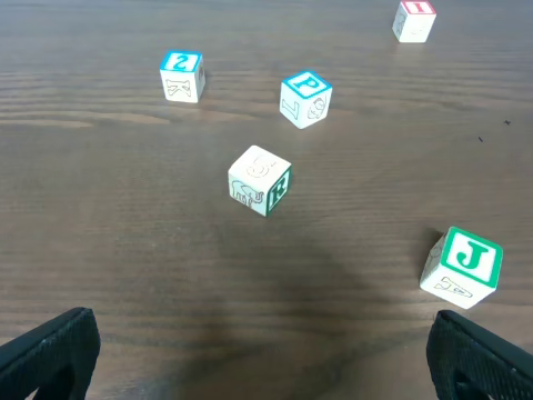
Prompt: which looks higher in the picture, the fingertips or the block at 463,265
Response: the block at 463,265

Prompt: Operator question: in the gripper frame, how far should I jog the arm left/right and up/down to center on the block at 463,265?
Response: 0.110 m right, then 0.044 m down

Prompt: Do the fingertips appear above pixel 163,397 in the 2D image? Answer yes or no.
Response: yes

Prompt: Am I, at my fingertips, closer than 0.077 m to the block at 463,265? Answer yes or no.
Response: no

